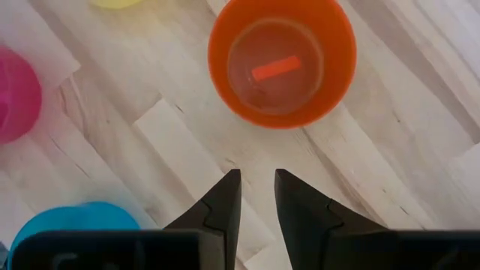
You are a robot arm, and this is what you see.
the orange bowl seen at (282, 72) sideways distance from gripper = Right by 32 millimetres
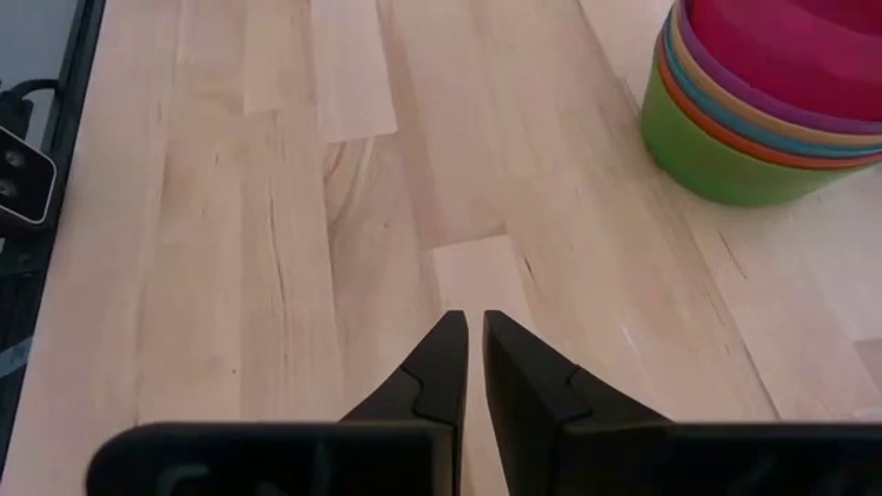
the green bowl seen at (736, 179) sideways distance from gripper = Right by 128 millimetres
